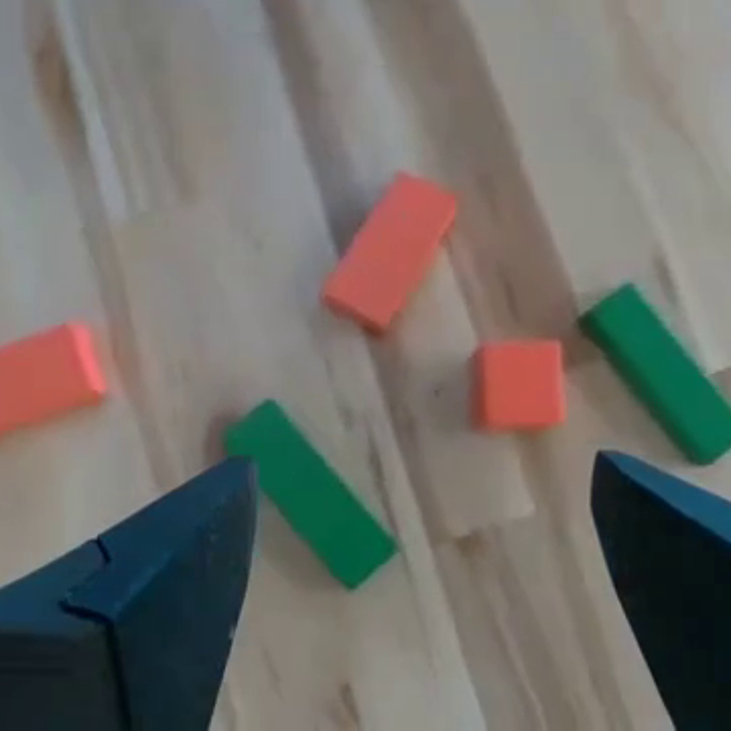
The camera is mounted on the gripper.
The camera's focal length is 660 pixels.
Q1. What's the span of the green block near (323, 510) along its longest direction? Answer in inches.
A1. 3.0 in

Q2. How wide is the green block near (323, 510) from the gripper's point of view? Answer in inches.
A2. 1.0 in

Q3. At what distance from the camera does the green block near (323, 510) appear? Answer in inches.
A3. 9.8 in

